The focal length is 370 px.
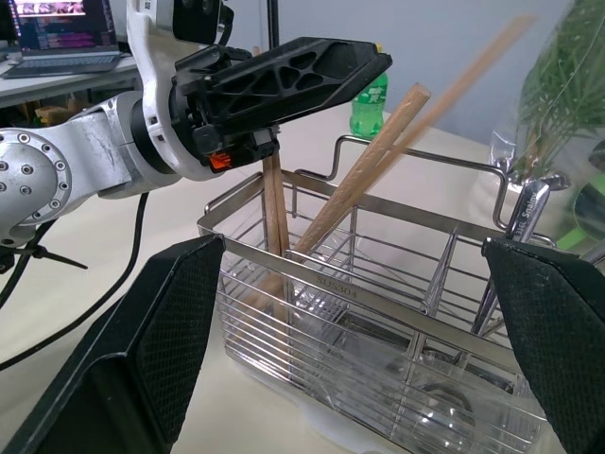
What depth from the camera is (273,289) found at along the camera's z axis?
0.239 metres

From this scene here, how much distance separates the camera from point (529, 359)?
0.079 m

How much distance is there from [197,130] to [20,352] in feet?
0.896

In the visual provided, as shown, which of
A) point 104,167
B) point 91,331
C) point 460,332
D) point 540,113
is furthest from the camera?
point 540,113

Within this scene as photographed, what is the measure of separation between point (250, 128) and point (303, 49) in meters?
0.046

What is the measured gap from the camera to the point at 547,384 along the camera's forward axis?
7.3cm

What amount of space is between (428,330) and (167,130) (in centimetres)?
15.7

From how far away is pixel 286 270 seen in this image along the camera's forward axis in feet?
0.622

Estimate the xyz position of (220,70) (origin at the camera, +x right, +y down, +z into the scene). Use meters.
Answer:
(-0.037, -0.074, 0.174)

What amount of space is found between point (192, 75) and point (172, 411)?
0.154 metres

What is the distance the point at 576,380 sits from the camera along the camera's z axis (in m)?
0.066

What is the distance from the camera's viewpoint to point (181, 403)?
7.2 cm

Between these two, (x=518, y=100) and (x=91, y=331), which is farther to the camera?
(x=518, y=100)

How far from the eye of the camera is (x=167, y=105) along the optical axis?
0.615 ft

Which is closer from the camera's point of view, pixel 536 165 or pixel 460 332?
pixel 460 332

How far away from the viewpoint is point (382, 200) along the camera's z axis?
227mm

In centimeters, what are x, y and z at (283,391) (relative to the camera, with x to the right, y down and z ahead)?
(-1.2, 12.5, 28.4)
